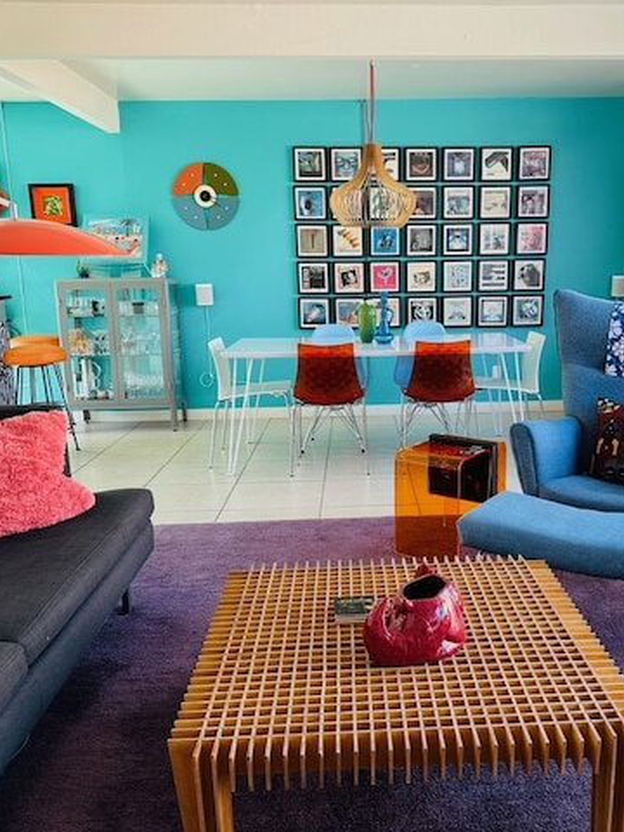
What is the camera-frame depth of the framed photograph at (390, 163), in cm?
566.8
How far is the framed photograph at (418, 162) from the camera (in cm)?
567.6
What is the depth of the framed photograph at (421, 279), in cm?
588.7
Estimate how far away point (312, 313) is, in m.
5.91
